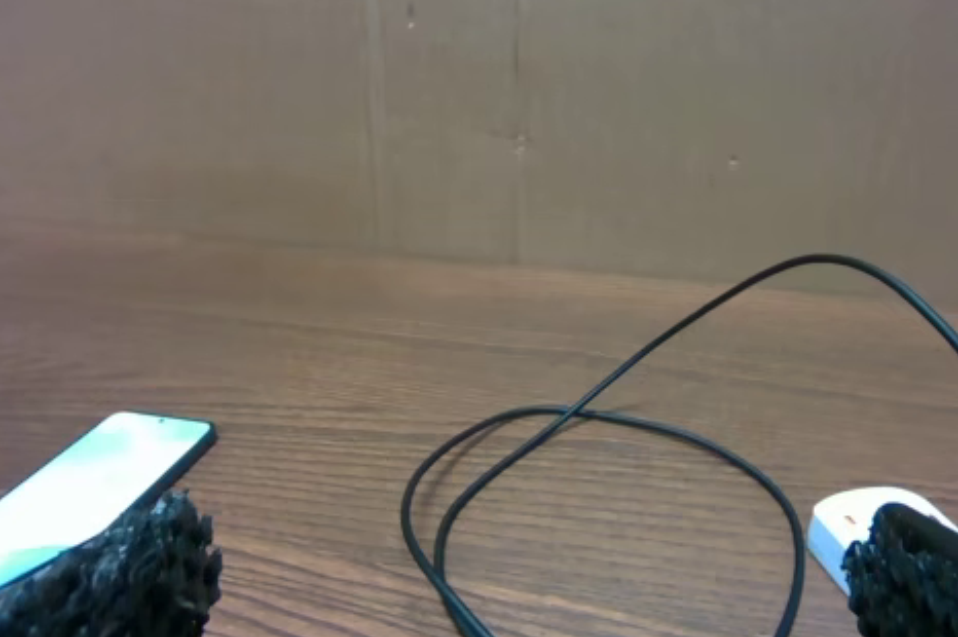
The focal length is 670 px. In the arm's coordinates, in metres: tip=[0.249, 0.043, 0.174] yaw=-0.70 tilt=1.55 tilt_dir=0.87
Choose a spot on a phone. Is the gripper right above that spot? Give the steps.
Phone: at (128, 459)
Spot straight below the gripper: below the picture
Gap right in the picture ≈ -0.239 m
Gap up in the picture ≈ 0.229 m
Picture right, in the arm's axes = (cos(yaw), sin(yaw)) = (cos(-0.70), sin(-0.70)) = (0.765, -0.644)
Picture up, in the arm's axes = (-sin(yaw), cos(yaw)) = (0.644, 0.765)
Move = gap right * picture right + gap up * picture up = -0.239 * (0.765, -0.644) + 0.229 * (0.644, 0.765) = (-0.035, 0.329) m
Goal = tip + move = (0.249, 0.043) + (-0.035, 0.329) = (0.214, 0.372) m
Length of the move = sqrt((-0.035)^2 + 0.329^2) = 0.331 m
Lined up (within 0.02 m)? 0.331 >= 0.02, so no
